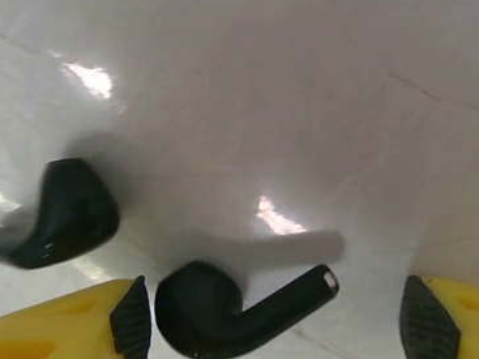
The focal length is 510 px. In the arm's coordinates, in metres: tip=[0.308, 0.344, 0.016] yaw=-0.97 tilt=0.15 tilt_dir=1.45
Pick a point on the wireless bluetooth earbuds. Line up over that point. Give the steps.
Wireless bluetooth earbuds: at (199, 312)
Going straight down, the gripper lands at: (276, 304)
Offset right in the picture ≈ -0.012 m
Offset up in the picture ≈ 0.003 m
Picture right, in the arm's axes = (cos(yaw), sin(yaw)) = (cos(-0.97), sin(-0.97)) = (0.565, -0.825)
Picture up, in the arm's axes = (-sin(yaw), cos(yaw)) = (0.825, 0.565)
Move = offset right · picture right + offset up · picture up = -0.012 · (0.565, -0.825) + 0.003 · (0.825, 0.565) = (-0.004, 0.012) m
New position = tip + move = (0.308, 0.344) + (-0.004, 0.012) = (0.304, 0.356) m
Distance to move = √((-0.004)² + 0.012²) = 0.013 m
Lined up already (within 0.02 m)? 0.013 < 0.02, so yes
